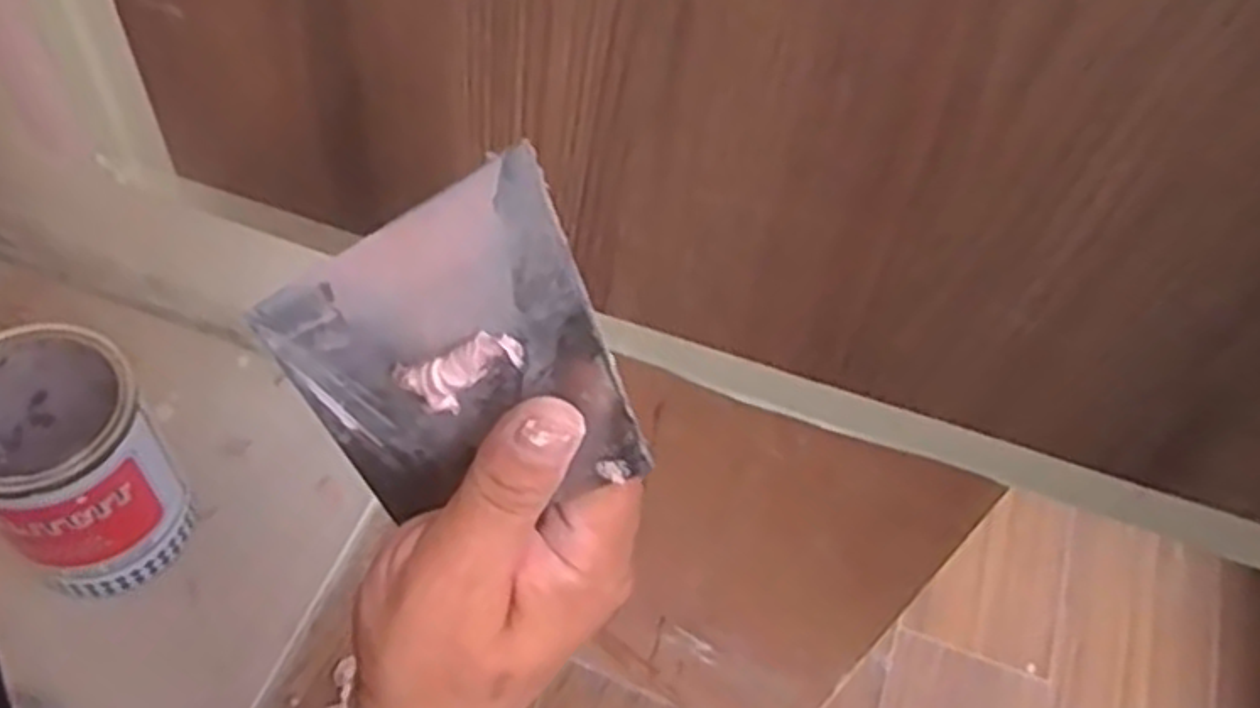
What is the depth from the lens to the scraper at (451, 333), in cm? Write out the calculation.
Edge pixels: (501, 150), (628, 482)
Actual span across the view ~ 10.1 cm
Span in pixels = sqrt((628 - 501)**2 + (482 - 150)**2) = 355 px
Focal length ~ 1030 px
Distance = focal length * actual span / span in pixels = 1030 * 10.1 / 355 = 29.3 cm
